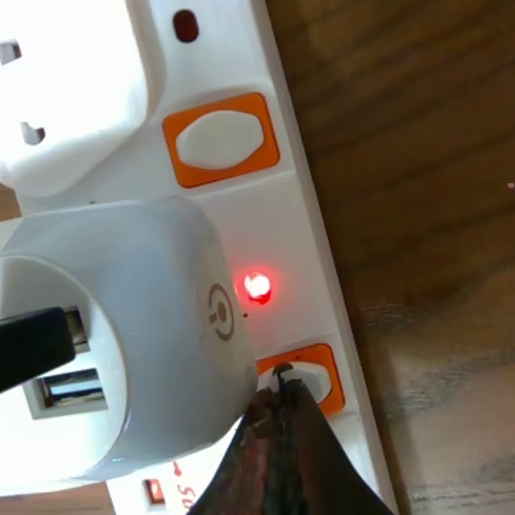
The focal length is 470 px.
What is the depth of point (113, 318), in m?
0.07
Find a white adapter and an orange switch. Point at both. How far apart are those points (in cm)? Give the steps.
White adapter: pixel (119, 262), depth ~ 7.1 cm
Orange switch: pixel (222, 143), depth ~ 9.8 cm
Gap across the image ~ 2.8 cm
Depth gap = 9.8 - 7.1 = 2.7 cm
Straight-line distance = sqrt(gap across the image**2 + depth gap**2) = sqrt(2.8**2 + 2.7**2) = 3.9 cm
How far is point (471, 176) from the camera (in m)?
0.11
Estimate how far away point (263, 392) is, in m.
0.09
